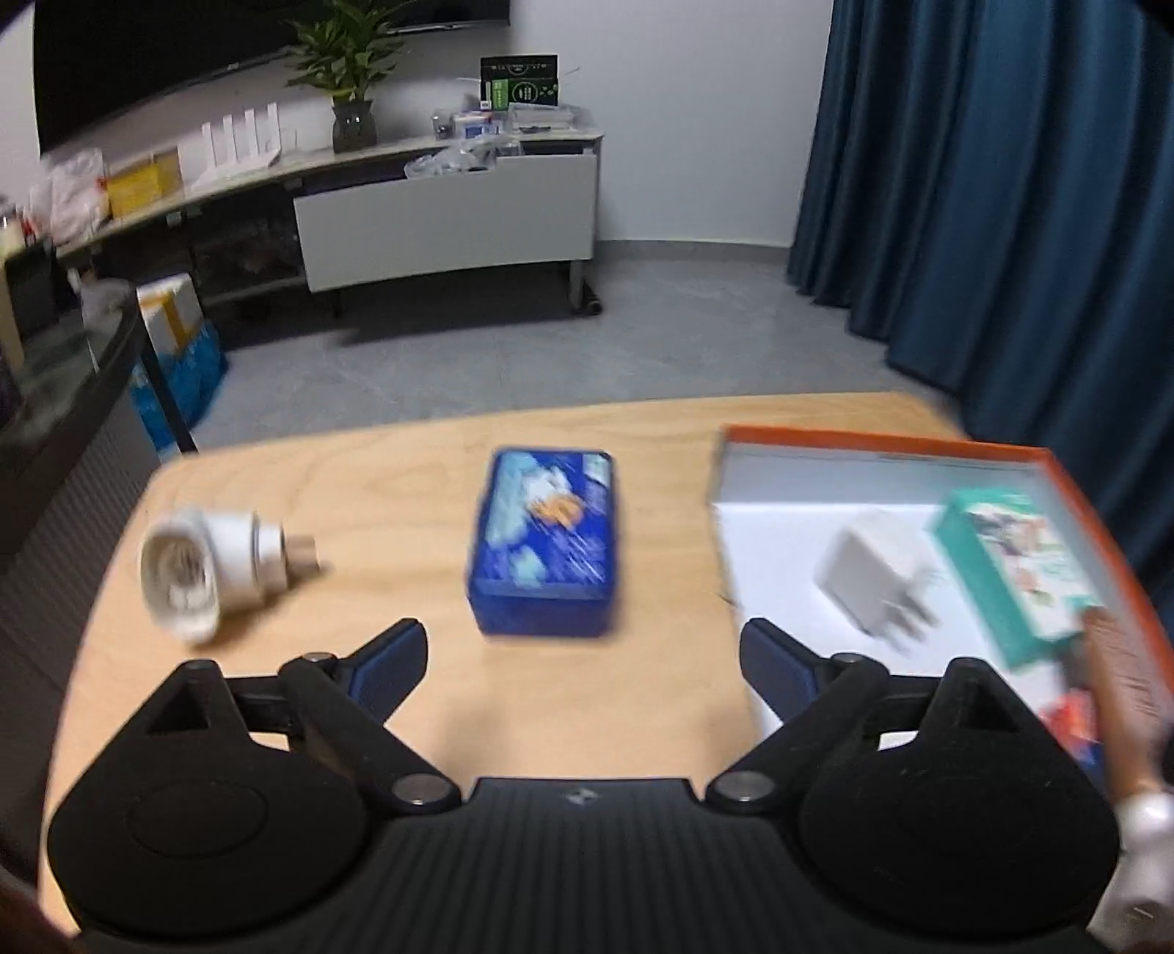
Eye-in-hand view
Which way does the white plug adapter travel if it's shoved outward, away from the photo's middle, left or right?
Left
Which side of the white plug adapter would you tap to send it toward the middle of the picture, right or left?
Left
